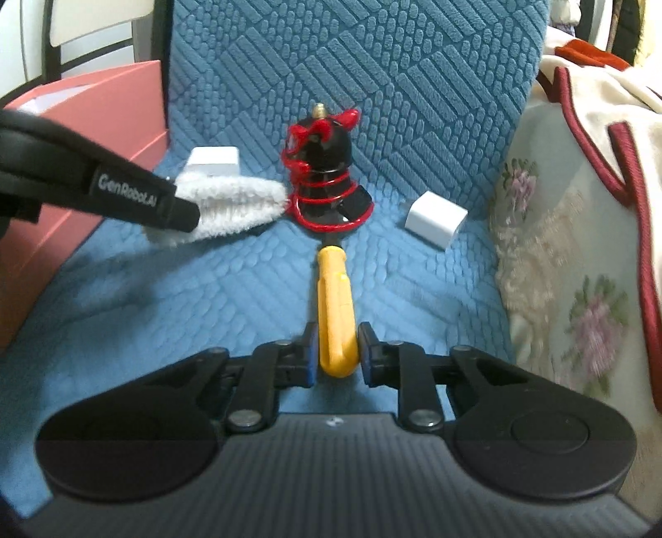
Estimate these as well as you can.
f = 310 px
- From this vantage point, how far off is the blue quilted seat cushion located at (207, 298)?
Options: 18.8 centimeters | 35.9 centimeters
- 18.8 centimeters
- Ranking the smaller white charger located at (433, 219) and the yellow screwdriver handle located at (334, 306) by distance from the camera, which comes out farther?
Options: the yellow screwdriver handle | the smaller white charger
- the smaller white charger
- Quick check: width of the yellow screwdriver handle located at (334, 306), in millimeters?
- 20 millimeters
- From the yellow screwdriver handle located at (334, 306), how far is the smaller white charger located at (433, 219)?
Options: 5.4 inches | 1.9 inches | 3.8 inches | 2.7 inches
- 5.4 inches
